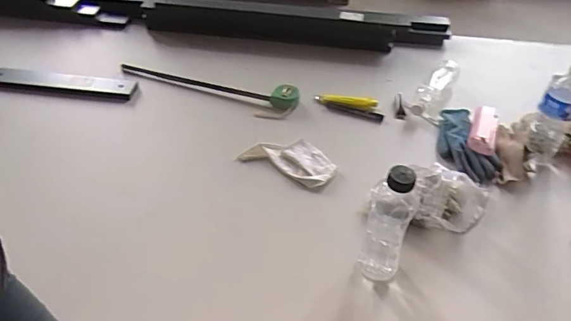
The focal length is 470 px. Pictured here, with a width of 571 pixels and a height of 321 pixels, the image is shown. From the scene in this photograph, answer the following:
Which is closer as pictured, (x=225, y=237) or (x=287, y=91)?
(x=225, y=237)

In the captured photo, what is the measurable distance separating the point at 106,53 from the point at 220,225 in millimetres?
814

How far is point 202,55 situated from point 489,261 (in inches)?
37.97

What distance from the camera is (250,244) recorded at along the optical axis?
0.88m

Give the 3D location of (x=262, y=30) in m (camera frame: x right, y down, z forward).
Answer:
(-0.070, -0.397, 1.421)

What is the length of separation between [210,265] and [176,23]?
93.3 cm

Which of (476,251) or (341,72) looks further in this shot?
(341,72)

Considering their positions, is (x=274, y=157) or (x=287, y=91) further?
(x=287, y=91)

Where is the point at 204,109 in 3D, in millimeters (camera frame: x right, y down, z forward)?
(-202, -128, 1162)

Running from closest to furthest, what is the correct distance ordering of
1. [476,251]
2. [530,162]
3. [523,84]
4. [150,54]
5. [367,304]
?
[367,304] → [476,251] → [530,162] → [523,84] → [150,54]

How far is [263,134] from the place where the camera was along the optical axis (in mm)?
1097

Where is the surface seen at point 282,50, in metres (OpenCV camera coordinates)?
(-0.010, -0.323, 1.367)

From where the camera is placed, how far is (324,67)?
131.9cm

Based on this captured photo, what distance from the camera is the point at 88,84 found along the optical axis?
118.7 cm

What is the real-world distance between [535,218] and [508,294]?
0.668ft

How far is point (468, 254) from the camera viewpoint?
84.5 centimetres

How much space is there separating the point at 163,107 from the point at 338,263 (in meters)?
0.63

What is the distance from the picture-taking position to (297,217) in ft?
3.00

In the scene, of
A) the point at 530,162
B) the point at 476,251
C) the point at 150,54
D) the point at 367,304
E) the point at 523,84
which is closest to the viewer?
the point at 367,304

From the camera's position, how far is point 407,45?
4.620ft

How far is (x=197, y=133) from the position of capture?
1110mm

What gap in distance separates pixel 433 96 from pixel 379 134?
0.639 feet

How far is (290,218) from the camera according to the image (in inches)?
36.01
